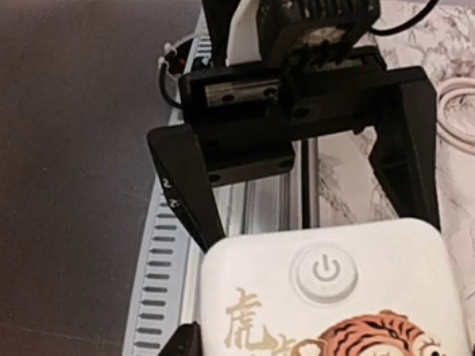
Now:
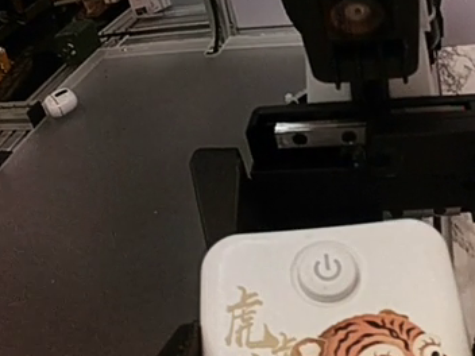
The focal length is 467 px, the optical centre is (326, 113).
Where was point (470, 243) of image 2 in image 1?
[335, 197]
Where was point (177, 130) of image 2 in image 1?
[61, 80]
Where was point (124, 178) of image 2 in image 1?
[13, 134]
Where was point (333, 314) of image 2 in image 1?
moved
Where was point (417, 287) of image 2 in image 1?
moved
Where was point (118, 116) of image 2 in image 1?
[3, 66]
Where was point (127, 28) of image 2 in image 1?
out of view
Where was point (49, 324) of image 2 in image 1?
out of view
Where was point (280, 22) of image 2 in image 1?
out of view
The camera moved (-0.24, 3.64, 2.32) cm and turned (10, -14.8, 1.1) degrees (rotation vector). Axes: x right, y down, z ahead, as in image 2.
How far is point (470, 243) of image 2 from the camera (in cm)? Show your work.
Match in image 1: (335, 197)
Lens distortion: too large to triangulate
Depth ~ 33.1 cm
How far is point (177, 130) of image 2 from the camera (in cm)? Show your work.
Match in image 1: (61, 80)
Lens distortion: too large to triangulate
Depth ~ 50.3 cm
